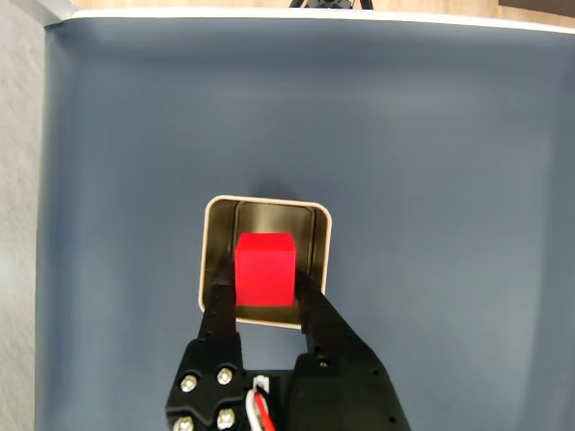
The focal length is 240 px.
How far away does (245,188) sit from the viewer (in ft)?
0.685

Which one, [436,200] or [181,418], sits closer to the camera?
[181,418]

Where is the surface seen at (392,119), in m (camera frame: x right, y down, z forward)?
(0.086, -0.080, 0.202)

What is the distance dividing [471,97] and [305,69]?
132 mm

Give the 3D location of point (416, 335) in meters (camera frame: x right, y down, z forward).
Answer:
(0.111, 0.104, 0.214)

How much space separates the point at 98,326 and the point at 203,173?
17.7cm

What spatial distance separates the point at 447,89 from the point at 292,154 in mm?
130

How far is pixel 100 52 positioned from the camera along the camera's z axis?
0.192m

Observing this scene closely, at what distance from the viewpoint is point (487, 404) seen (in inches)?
8.41

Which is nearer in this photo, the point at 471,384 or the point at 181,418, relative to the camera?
the point at 181,418

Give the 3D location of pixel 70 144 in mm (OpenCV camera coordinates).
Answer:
(-197, -65, 202)

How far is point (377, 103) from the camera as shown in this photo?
0.202 meters

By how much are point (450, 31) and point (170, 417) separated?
0.917 ft

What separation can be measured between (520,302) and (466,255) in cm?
5.9

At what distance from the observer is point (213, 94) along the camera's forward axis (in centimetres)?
20.3

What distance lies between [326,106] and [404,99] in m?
0.062

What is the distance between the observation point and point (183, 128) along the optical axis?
0.677ft

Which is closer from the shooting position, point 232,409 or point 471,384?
point 232,409

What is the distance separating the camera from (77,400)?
8.60 inches

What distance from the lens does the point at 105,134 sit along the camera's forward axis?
208mm

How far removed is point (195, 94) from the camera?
20.3cm
